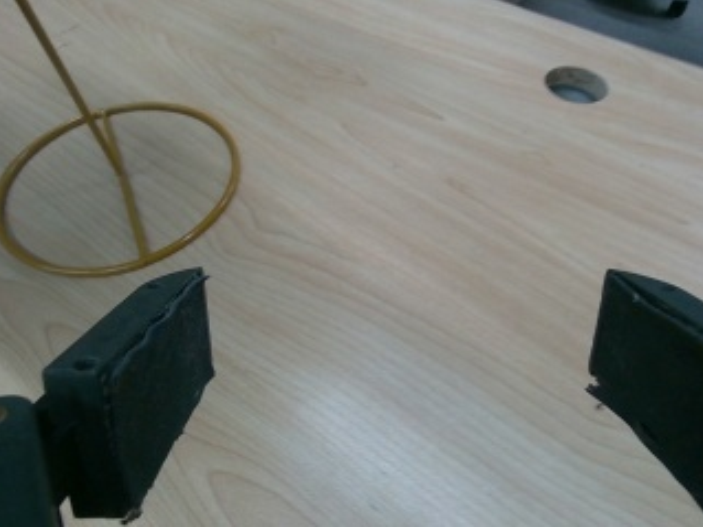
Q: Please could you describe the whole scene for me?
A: The photo looks down at a light wood-grain surface, with a yellowish-brown ring and rod at the upper left and a round opening at the upper right. Two dark gripper fingers reach in from the left and right edges, with an empty stretch of the surface between them.
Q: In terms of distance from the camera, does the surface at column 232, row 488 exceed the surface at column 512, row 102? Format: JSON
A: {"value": false}
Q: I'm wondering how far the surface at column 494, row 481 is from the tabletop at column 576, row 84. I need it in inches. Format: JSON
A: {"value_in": 12.4}
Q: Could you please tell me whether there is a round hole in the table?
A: Yes, there is a round hole in the table.
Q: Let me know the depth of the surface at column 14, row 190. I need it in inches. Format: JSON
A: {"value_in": 12.6}
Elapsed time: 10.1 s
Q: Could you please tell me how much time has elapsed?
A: The elapsed time is 10.1 s.
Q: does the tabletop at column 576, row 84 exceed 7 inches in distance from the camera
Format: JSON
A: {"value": true}
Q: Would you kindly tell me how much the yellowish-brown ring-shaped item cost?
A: I'm sorry, but I can't tell from the photo how much it cost.
